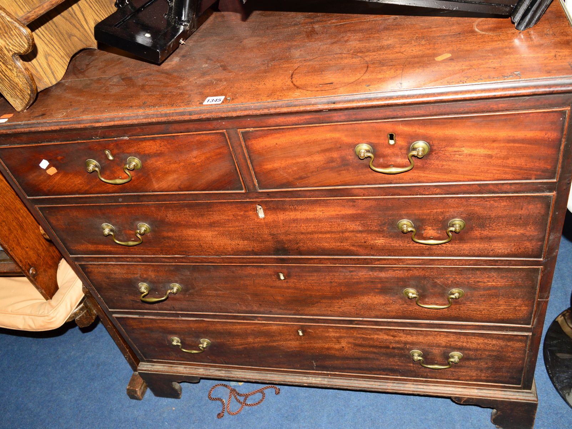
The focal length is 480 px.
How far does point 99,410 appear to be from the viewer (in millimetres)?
1958

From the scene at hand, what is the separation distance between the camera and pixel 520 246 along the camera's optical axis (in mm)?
1152

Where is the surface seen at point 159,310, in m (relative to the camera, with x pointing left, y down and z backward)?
(0.42, 0.32, -1.61)

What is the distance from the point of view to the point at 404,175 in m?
1.10

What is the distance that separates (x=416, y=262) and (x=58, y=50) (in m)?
1.15

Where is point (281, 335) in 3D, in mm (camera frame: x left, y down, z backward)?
(14, 393, -1568)

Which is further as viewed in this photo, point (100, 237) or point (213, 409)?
point (213, 409)

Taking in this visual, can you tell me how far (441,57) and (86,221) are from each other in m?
1.05

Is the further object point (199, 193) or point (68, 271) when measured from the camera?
point (68, 271)

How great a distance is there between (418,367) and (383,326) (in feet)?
0.73

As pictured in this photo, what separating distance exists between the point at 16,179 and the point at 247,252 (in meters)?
0.66

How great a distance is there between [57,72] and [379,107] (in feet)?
3.04

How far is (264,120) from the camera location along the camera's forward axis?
3.53 ft

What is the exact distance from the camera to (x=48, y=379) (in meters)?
2.12

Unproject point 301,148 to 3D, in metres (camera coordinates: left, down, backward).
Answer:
(-0.04, -0.15, -1.11)

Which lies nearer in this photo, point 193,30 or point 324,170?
point 324,170

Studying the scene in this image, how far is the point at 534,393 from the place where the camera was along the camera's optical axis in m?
1.46

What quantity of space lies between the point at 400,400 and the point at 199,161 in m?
1.19

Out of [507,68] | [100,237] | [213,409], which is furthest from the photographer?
[213,409]

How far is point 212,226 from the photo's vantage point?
132 centimetres

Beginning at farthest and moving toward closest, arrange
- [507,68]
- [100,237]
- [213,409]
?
[213,409] → [100,237] → [507,68]

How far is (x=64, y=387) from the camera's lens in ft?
6.80

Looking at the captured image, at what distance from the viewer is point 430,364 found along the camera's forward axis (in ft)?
4.90
